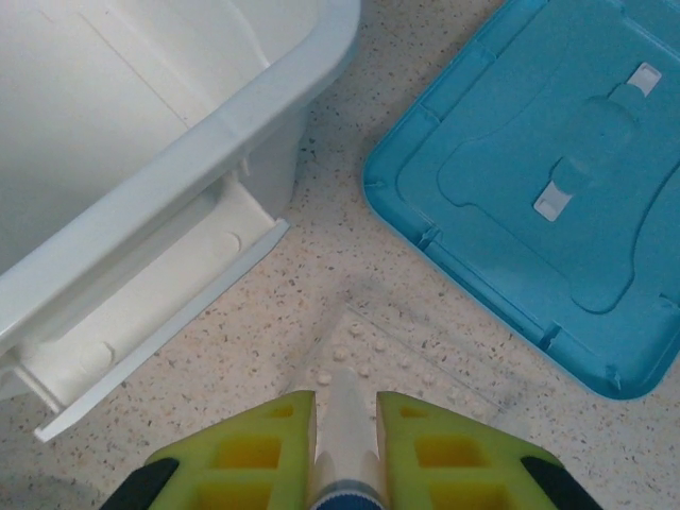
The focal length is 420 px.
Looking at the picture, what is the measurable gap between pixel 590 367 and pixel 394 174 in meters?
0.19

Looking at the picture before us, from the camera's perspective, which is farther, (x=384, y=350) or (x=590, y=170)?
(x=590, y=170)

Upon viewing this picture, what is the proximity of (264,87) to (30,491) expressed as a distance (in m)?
0.28

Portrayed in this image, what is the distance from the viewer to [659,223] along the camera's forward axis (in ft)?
1.00

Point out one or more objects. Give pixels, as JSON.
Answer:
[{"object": "clear plastic tube rack", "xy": [414, 367]}]

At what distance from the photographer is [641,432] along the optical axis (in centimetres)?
27.6

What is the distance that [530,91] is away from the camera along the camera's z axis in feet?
1.05

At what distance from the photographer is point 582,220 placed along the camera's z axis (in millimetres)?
300

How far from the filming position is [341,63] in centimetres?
12.7

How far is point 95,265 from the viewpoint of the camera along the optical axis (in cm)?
10.8

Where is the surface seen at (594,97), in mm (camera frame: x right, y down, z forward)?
(199, -127, 323)

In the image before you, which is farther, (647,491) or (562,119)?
(562,119)

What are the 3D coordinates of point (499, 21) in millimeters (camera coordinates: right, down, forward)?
(127, -191, 331)

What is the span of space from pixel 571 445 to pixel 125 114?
1.251 ft

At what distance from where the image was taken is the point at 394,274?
0.29 meters

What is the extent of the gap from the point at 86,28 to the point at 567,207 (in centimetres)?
38.1

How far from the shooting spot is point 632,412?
0.28m

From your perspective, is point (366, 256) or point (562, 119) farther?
point (562, 119)
